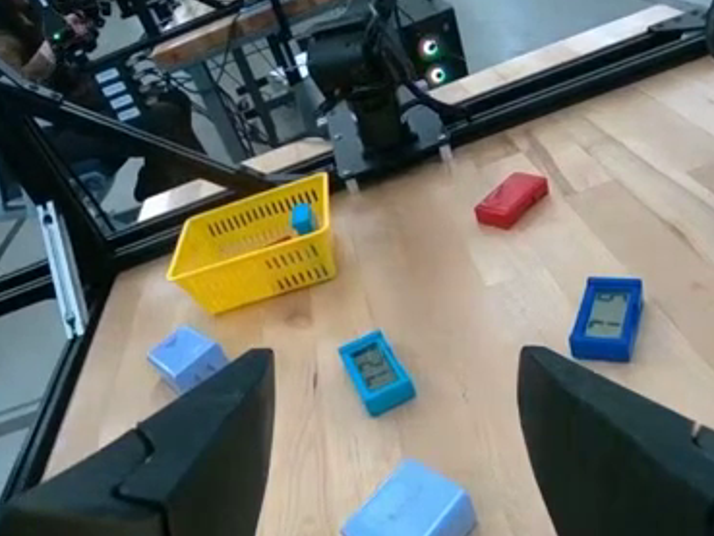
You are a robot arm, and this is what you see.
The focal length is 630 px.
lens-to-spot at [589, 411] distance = 82 mm
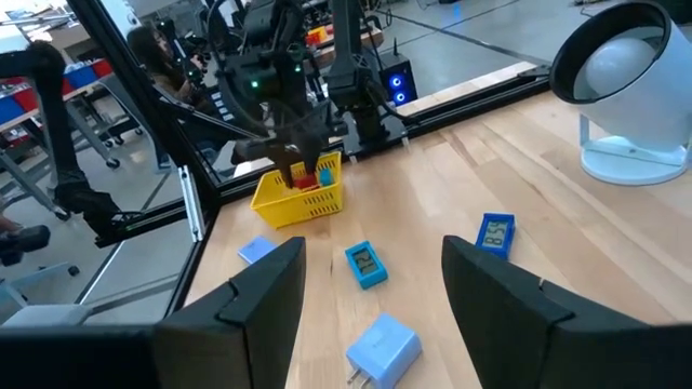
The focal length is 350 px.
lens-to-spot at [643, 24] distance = 358 mm
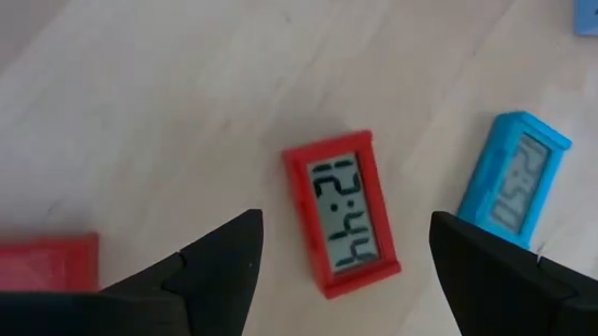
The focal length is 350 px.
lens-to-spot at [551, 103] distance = 188 mm
